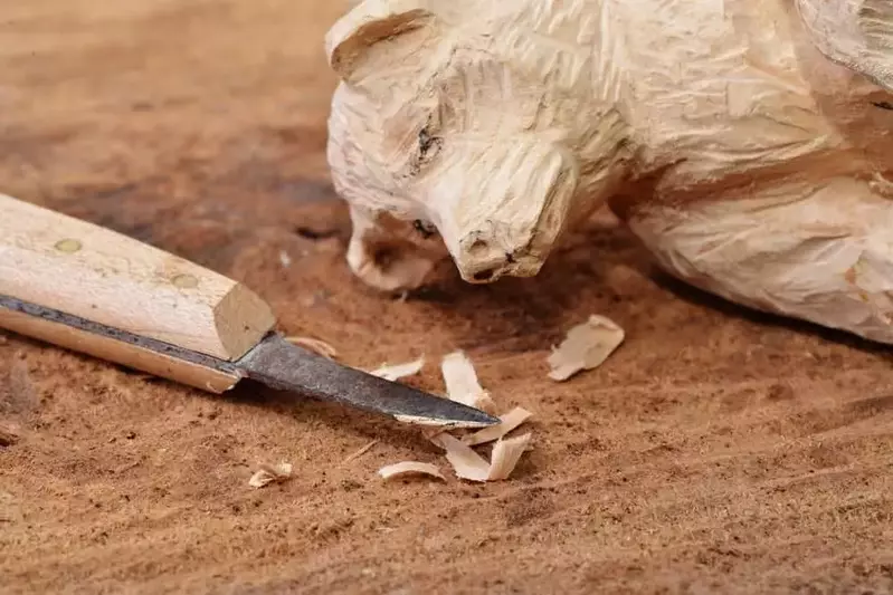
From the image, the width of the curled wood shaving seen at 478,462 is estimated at 0.7cm.
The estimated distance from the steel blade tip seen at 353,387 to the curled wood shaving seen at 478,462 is 2.3cm.
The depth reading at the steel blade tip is 26.0cm.
